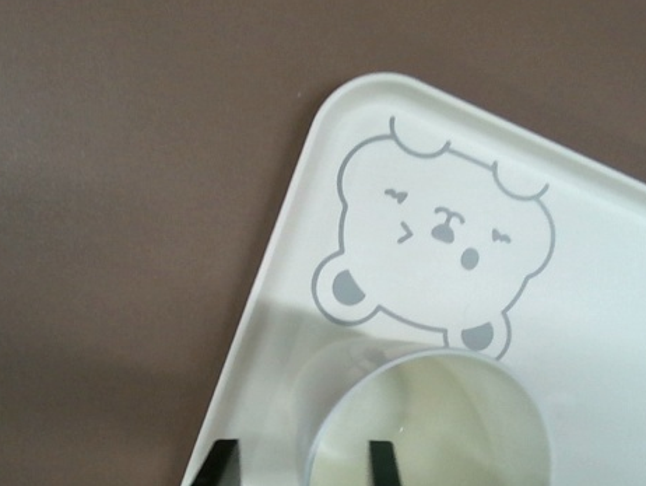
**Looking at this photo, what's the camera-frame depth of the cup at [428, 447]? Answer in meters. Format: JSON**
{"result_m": 0.214}

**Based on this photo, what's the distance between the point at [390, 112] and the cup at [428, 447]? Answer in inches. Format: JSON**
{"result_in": 5.5}

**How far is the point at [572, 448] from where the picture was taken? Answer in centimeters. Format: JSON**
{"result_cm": 24.2}

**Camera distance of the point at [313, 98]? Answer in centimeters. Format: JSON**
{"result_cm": 23.0}

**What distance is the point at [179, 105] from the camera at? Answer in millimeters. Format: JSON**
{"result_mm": 222}

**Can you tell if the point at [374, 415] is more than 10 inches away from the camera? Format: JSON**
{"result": false}

